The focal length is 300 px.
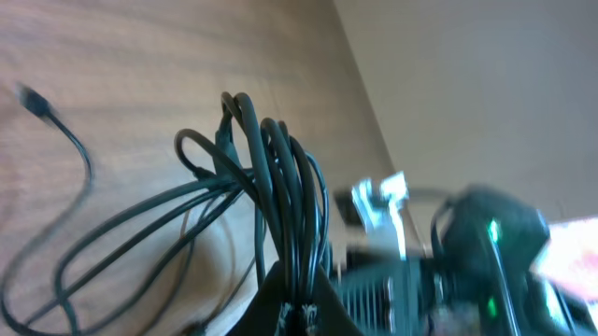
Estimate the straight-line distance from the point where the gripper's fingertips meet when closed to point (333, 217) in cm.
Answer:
43.1

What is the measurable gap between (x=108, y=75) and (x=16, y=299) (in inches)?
7.38

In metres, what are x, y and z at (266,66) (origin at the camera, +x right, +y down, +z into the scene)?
(-0.053, -0.165, 0.487)

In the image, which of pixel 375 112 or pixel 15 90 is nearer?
pixel 15 90

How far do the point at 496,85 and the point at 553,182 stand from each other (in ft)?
0.872

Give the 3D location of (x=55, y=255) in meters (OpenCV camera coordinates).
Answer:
(-0.169, 0.060, 0.208)

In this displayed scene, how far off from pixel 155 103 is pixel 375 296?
26.9 centimetres

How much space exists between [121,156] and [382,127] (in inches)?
29.22

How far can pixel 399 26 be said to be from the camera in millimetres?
811

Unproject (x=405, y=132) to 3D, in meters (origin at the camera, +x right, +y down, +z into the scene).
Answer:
(0.298, -0.104, 0.851)

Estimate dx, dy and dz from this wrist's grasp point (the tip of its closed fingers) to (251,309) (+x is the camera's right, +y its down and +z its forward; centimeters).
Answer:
(-0.9, -0.4, -3.2)

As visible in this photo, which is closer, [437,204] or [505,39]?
[505,39]

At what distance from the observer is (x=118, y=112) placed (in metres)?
0.271

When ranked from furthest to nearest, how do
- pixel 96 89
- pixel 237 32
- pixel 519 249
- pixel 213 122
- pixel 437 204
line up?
pixel 437 204
pixel 237 32
pixel 213 122
pixel 96 89
pixel 519 249

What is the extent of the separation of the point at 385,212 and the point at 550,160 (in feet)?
2.178

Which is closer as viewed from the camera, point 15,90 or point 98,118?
point 15,90

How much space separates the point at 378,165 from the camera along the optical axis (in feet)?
2.570

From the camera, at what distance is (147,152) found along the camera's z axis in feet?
0.929

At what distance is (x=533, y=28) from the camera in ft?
2.218

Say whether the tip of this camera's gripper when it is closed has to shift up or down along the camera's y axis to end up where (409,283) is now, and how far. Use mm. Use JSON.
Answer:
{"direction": "down", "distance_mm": 49}

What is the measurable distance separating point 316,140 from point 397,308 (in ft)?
1.230

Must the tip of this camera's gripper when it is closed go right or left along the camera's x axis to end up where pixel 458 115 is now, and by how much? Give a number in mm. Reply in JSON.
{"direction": "right", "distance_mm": 411}

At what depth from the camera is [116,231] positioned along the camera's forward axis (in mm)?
243

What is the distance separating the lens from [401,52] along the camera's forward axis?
82.0 cm

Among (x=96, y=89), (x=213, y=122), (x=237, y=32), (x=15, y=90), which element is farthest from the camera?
(x=237, y=32)

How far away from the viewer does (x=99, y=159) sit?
0.248 m

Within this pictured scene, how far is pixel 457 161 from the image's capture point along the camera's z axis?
80.1cm
